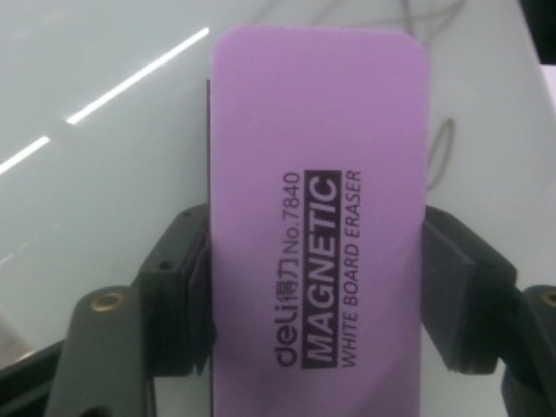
Prompt: Range to the spot at (256, 58) in mm? Tell me briefly.
Response: Looks like 83 mm.

Prompt: Given the spot at (219, 325) and the spot at (195, 197), return the one farther from the camera. Tell me briefly.
Response: The spot at (195, 197) lies farther out.

Prompt: How much farther off is the spot at (351, 341) than the spot at (536, 381) in mm? Tell me briefly.
Response: Roughly 24 mm.

Prompt: Depth-wise, which is further back, the spot at (504, 197) or the spot at (249, 252)? Tell me briefly.
Response: It would be the spot at (504, 197).

Prompt: Can you measure the spot at (256, 58) to the spot at (249, 252) in mm? Tell me briefly.
Response: Estimated: 43 mm.

